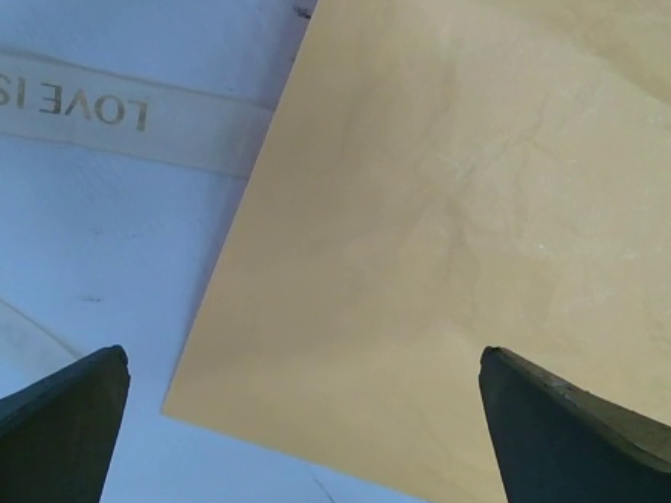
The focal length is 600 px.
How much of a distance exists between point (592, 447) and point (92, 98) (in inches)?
6.73

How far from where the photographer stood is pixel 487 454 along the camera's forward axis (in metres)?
0.258

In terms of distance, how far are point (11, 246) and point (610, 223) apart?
0.212 m

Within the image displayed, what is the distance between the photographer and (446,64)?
0.602 ft

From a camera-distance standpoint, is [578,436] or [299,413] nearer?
[578,436]

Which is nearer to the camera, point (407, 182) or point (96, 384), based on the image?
point (96, 384)

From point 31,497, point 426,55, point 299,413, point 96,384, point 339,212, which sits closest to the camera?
point 31,497

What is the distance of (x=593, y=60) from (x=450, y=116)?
0.044 meters

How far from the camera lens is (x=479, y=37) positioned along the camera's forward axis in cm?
18.0

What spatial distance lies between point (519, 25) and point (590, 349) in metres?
0.124

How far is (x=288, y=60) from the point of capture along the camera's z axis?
184 mm

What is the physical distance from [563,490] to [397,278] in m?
0.122

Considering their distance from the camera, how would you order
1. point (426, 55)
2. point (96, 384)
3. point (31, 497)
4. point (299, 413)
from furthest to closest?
1. point (299, 413)
2. point (426, 55)
3. point (96, 384)
4. point (31, 497)

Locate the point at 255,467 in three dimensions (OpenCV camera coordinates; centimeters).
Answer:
(-3.6, 9.8, 26.4)

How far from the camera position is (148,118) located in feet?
0.629

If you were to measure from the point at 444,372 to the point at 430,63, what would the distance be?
0.387ft

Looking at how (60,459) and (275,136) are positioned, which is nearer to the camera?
(60,459)

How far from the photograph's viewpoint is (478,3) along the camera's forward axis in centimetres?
17.6

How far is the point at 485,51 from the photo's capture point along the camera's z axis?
0.182 m

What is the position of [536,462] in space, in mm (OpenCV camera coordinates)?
(38, 40, 112)

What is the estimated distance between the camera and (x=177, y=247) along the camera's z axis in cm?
21.3

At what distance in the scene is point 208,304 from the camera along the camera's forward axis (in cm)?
22.4

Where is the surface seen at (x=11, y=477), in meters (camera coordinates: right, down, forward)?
(-0.050, 0.035, 0.088)
